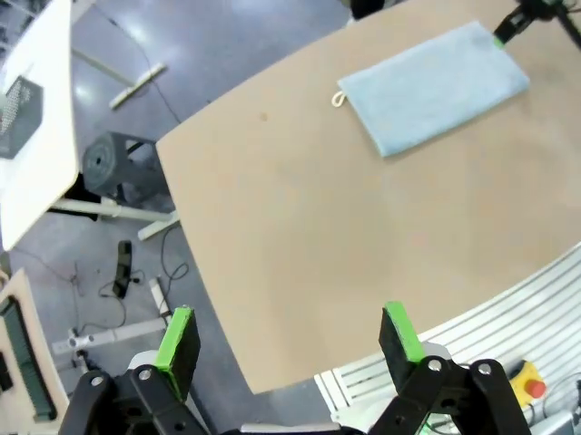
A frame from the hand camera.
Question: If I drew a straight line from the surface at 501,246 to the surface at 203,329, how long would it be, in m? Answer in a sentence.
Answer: A straight line from the surface at 501,246 to the surface at 203,329 would be 1.518 meters long.

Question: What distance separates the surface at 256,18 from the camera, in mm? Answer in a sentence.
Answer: The camera sees the surface at 256,18 at a depth of 1704 millimeters.

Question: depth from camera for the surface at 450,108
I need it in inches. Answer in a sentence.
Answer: The camera is separated from the surface at 450,108 by 20.7 inches.

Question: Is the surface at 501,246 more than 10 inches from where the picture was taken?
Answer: Yep.

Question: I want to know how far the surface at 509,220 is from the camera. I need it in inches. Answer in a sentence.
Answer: In camera coordinates, the surface at 509,220 has a depth of 19.0 inches.

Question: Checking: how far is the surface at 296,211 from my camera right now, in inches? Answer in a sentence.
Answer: The distance from the camera to the surface at 296,211 is 23.6 inches.

